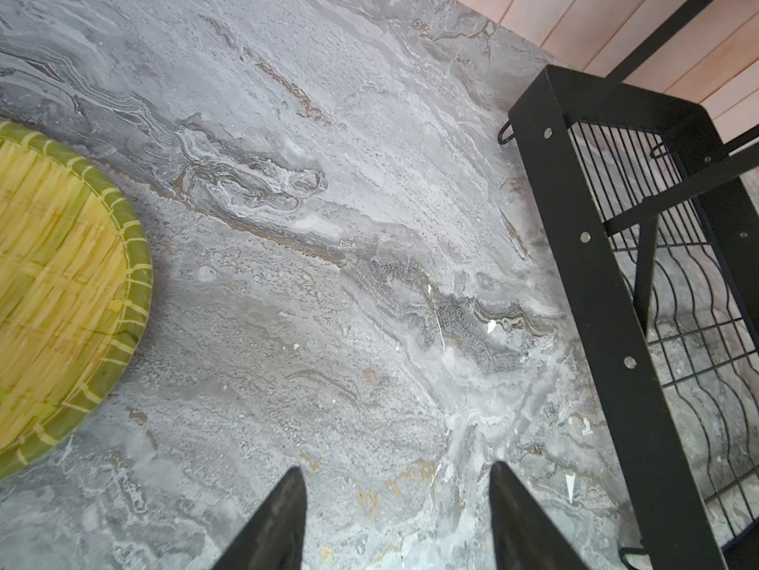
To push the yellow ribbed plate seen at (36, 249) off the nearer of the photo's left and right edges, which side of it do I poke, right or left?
right
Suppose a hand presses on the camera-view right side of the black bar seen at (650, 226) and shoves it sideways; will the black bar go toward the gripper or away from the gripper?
toward the gripper
